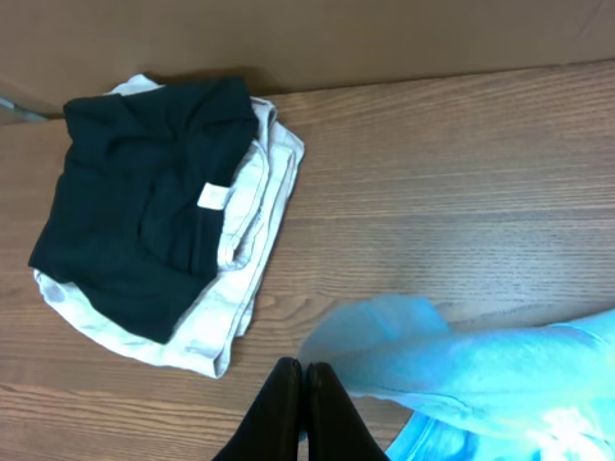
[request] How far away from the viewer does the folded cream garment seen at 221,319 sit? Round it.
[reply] about 41 cm
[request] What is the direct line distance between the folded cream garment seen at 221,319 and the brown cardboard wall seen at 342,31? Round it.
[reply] about 30 cm
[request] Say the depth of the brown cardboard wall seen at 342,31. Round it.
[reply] about 40 cm
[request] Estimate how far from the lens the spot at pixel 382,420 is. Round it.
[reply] about 41 cm
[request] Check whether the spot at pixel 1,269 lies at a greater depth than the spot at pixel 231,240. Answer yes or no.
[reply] yes
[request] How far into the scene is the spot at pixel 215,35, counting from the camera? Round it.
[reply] about 42 cm
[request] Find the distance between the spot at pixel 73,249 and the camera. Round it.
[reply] about 42 cm
